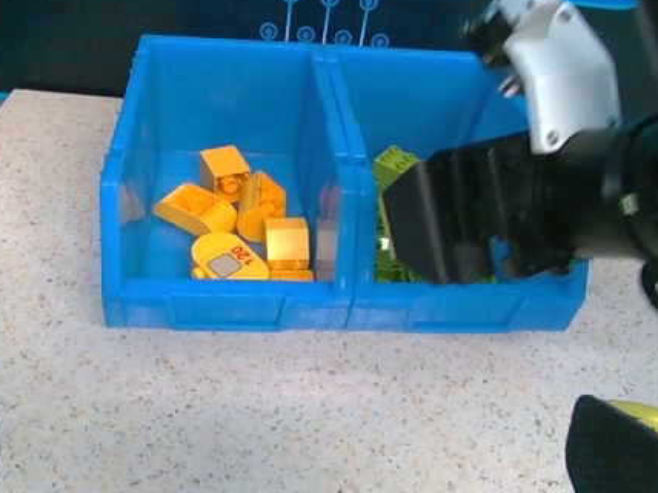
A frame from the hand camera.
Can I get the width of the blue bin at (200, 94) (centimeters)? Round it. Roughly 15 centimeters
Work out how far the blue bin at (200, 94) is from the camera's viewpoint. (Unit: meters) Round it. Roughly 0.52 meters
